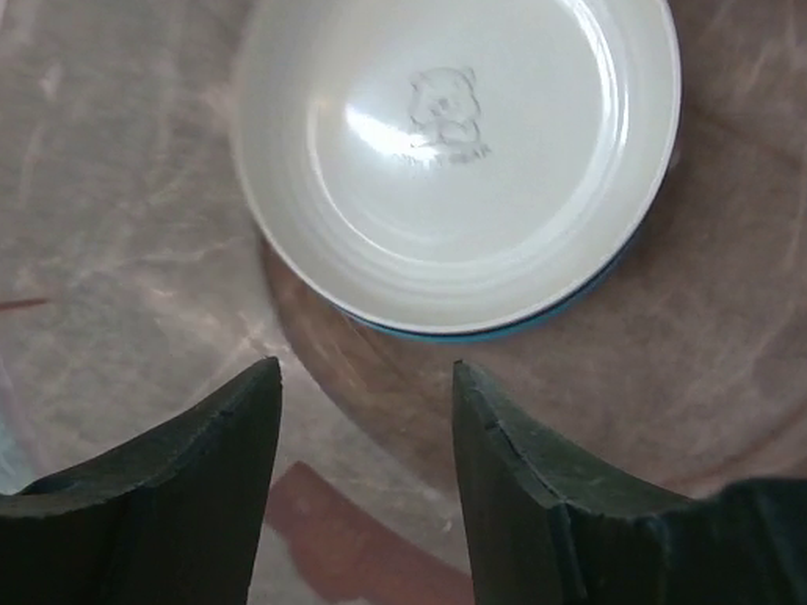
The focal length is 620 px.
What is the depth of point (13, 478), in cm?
42.4
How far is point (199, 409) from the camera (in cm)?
11.0
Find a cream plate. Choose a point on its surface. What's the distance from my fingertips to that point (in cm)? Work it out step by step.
Where the fingertips would meet: at (362, 377), depth ≈ 14.9 cm
Cream plate: at (458, 116), depth ≈ 28.2 cm
Ahead = object depth - fingertip depth = 28.2 - 14.9 = 13.3 cm
Right of the fingertips ≈ 3.9 cm
Down from the fingertips ≈ -10.3 cm
Distance = √(ahead² + right² + down²) = √(13.3² + 3.9² + (-10.3)²) = 17.3 cm
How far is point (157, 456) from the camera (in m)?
0.088
